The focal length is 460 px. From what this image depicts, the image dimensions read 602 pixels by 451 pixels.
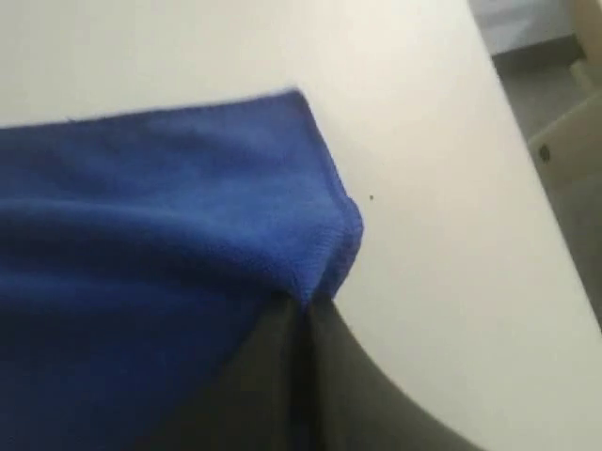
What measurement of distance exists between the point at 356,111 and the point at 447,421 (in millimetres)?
137

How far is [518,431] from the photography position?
7.30 inches

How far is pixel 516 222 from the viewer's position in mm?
206

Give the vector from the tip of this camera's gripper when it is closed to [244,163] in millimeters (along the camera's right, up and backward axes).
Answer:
(-23, 49, -76)

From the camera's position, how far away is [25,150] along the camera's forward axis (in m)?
0.20

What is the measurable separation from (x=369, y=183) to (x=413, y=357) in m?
0.08

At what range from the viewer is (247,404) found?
0.228ft

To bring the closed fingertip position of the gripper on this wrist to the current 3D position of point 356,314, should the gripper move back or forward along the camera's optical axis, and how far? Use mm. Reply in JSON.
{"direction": "forward", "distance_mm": 75}

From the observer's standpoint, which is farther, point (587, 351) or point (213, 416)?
point (587, 351)

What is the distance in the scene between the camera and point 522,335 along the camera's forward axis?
0.19m

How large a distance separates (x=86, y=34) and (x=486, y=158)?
196 millimetres

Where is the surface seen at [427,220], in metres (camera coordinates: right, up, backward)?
(0.056, -0.007, -0.205)

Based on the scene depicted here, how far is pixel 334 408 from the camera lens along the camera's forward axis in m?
0.07

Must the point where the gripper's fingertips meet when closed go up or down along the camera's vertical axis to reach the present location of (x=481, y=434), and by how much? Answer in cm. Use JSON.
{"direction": "down", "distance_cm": 5.9}

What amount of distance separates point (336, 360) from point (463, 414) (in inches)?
5.14

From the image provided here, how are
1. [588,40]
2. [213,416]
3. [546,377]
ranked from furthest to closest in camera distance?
[588,40] > [546,377] > [213,416]

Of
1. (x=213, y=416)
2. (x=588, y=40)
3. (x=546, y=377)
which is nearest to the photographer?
(x=213, y=416)

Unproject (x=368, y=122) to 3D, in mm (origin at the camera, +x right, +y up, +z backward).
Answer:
(32, 38, -215)

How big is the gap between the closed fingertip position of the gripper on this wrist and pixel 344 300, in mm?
78

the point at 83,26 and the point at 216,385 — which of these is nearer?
the point at 216,385

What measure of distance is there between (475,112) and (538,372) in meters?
0.12

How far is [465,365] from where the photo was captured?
191mm

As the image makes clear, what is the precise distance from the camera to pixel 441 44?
0.23 metres

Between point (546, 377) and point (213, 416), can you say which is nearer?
point (213, 416)

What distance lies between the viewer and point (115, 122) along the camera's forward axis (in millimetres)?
206

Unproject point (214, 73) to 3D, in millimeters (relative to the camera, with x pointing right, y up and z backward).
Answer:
(-40, 62, -219)

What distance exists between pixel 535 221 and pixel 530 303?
0.04m
